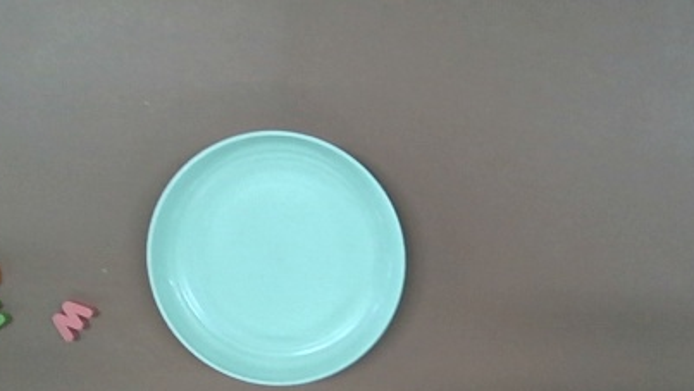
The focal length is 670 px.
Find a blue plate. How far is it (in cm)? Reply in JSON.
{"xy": [276, 243], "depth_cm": 52.8}
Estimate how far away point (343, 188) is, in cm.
51.1
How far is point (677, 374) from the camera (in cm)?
53.8
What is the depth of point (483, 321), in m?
0.538
